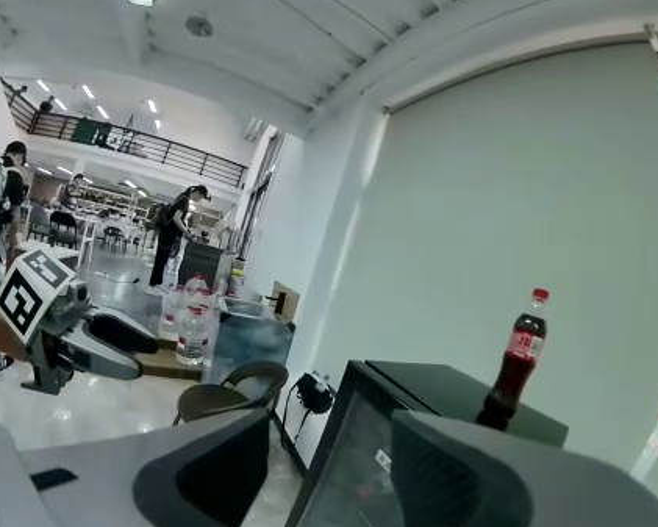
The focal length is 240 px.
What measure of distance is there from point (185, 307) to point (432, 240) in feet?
6.49

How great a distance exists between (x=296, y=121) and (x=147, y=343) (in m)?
2.76

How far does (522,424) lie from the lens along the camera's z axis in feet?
1.00

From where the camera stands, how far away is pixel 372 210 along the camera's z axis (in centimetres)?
156.7

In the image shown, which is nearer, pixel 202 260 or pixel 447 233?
pixel 447 233

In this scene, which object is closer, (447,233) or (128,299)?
(447,233)

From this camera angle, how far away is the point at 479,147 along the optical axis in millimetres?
983

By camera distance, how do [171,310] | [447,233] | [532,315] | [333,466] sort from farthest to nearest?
1. [171,310]
2. [447,233]
3. [333,466]
4. [532,315]

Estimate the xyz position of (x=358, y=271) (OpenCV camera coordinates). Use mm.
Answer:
(193, 49, 1524)

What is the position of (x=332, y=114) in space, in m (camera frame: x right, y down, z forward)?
(0.032, -1.437, 2.129)

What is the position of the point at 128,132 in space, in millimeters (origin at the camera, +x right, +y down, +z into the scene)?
(-4964, -3478, 4586)

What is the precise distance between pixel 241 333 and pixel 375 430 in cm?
122.7

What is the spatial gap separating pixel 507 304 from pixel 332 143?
5.813 ft

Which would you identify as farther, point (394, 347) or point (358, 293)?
point (358, 293)

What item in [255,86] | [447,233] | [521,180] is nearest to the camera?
[521,180]

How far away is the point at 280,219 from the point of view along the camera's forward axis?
2.57 m

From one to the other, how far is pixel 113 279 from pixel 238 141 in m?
4.57

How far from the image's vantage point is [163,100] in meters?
4.52

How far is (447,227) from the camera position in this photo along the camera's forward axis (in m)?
1.04

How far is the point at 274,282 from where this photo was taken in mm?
2177

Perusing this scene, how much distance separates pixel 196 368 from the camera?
5.743ft

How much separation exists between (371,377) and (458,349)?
0.64m

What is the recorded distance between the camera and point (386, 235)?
1387mm
